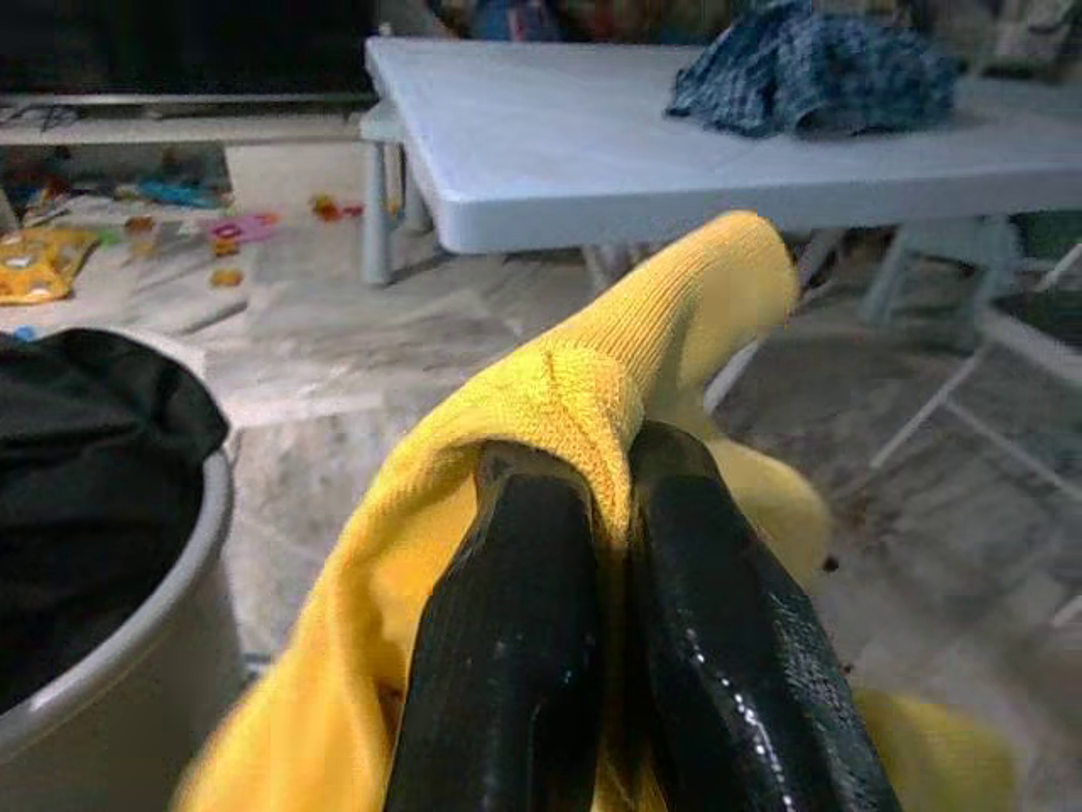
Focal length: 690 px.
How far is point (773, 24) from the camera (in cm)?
68.9
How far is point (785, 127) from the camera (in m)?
0.683
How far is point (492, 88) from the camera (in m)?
0.800
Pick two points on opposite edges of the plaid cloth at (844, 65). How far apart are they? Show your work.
Real span ≈ 31.6 cm
Endpoints: (680, 71), (954, 61)
Apparent span = √((954 − 680)² + (71 − 61)²) = 274 px
